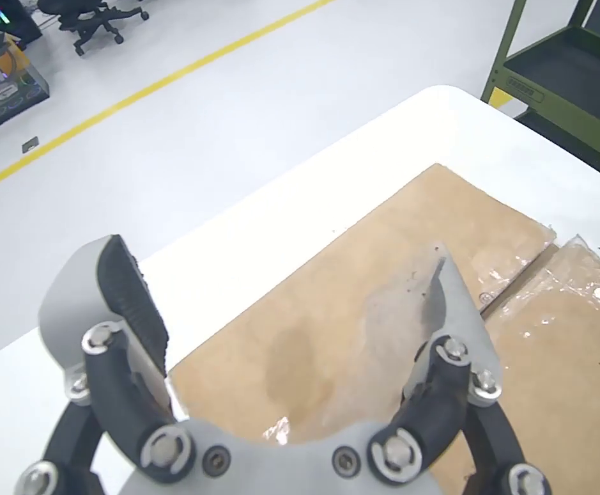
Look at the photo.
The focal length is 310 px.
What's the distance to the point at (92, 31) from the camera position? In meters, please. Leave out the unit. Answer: 2.273
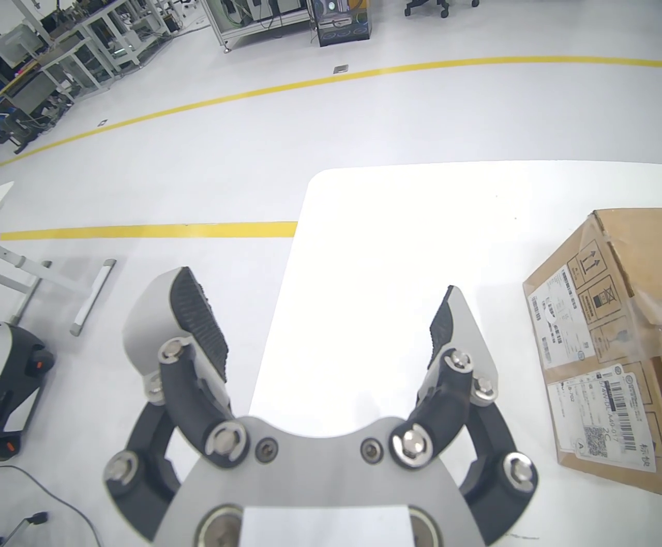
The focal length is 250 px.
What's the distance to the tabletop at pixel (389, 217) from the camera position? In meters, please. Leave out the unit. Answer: 0.464
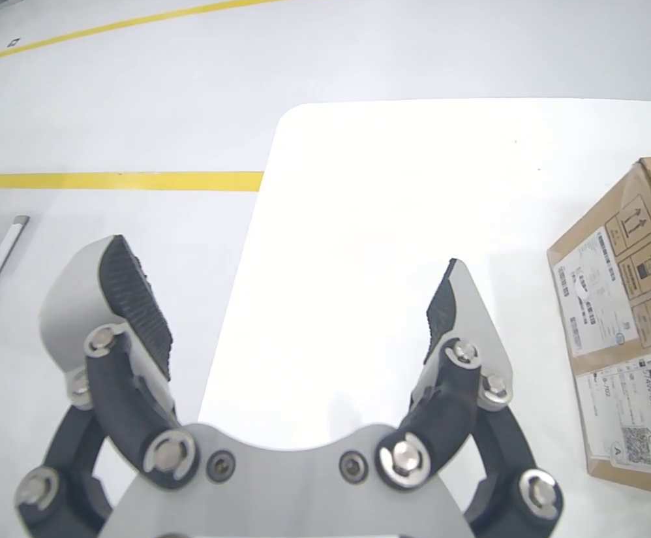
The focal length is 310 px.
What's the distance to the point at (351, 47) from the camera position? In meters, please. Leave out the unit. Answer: 1.480
